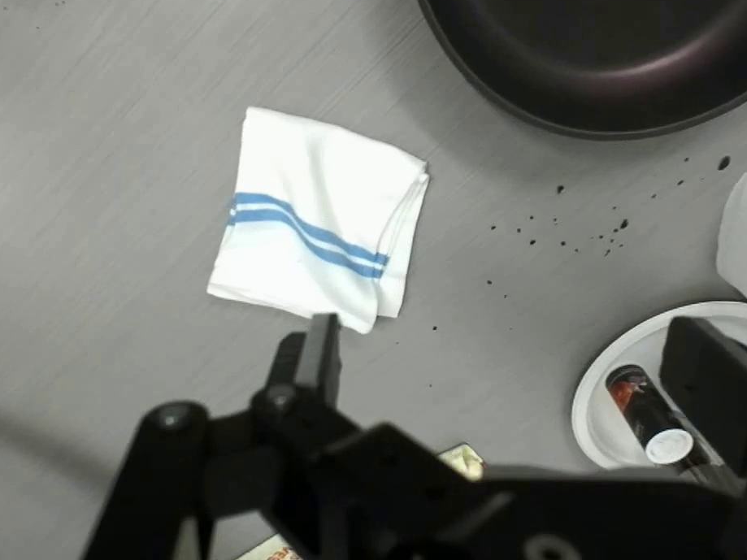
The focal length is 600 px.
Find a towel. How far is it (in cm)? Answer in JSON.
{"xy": [310, 234], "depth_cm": 46.2}
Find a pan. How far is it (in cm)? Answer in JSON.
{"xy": [623, 64], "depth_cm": 43.3}
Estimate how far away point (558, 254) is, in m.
0.52
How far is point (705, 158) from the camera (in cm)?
48.1
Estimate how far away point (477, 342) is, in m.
0.56
